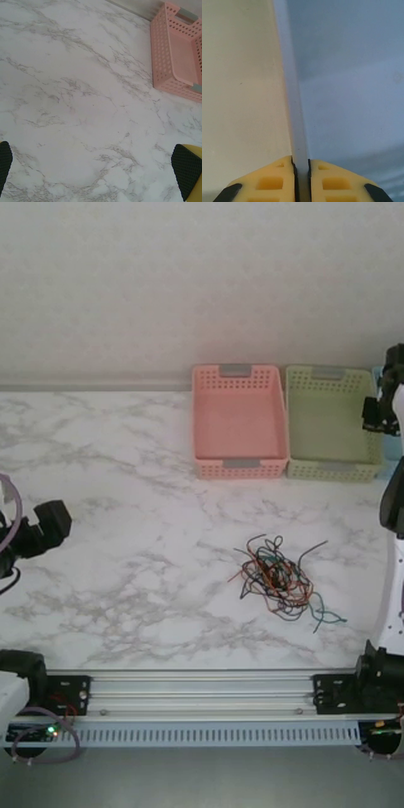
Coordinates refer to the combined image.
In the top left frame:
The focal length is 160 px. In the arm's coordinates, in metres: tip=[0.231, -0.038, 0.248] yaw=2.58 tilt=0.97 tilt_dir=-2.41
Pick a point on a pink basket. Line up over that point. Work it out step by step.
Pink basket: at (158, 63)
Spot straight below the gripper: (43, 163)
Gap right in the picture ≈ 0.282 m
Gap up in the picture ≈ 0.277 m
Picture right, in the arm's axes = (cos(yaw), sin(yaw)) = (cos(2.58), sin(2.58)) = (-0.846, 0.533)
Picture up, in the arm's axes = (-sin(yaw), cos(yaw)) = (-0.533, -0.846)
Move = gap right * picture right + gap up * picture up = 0.282 * (-0.846, 0.533) + 0.277 * (-0.533, -0.846) = (-0.386, -0.084) m
New position = tip + move = (0.231, -0.038) + (-0.386, -0.084) = (-0.155, -0.122) m
Length of the move = sqrt((-0.386)^2 + (-0.084)^2) = 0.395 m
Already lined up (within 0.02 m)? 0.395 >= 0.02, so no
